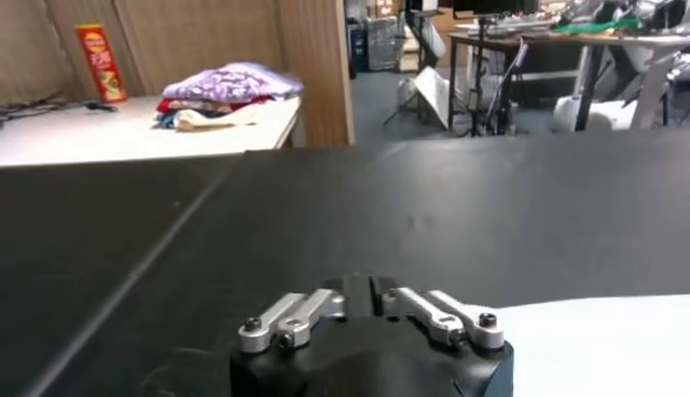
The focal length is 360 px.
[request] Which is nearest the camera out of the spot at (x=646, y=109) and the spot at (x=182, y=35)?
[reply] spot at (x=182, y=35)
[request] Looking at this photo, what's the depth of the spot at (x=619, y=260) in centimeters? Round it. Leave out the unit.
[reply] 27
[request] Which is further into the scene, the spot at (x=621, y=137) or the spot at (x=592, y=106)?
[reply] spot at (x=592, y=106)
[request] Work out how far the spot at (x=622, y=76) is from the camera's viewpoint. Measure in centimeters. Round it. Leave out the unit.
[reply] 239
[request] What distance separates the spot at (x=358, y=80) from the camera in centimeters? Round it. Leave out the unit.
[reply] 515
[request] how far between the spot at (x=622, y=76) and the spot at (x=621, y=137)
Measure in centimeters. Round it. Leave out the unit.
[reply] 256
